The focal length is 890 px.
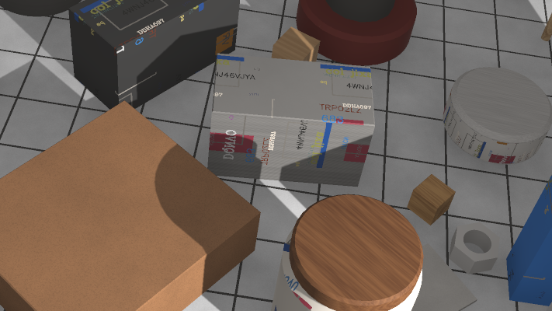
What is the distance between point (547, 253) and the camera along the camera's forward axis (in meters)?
0.600

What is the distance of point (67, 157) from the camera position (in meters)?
0.627

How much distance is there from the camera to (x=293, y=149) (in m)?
0.667

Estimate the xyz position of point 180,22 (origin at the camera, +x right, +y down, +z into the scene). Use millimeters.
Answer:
(-75, -104, 699)

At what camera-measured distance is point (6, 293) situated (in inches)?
22.59

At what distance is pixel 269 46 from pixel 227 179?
15.7cm

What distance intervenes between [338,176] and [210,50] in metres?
0.161

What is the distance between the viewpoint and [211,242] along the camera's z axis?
1.950 ft

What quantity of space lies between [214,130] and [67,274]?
0.154m

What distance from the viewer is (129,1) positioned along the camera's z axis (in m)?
0.697

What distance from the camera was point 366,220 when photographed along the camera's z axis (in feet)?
1.812

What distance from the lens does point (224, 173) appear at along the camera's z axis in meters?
0.690

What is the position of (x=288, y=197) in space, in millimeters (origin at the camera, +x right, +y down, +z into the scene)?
(10, 32, 686)

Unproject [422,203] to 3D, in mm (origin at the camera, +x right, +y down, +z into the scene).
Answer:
(111, 36, 676)

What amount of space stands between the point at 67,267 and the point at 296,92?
20.9cm

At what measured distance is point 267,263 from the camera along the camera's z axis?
25.44 inches
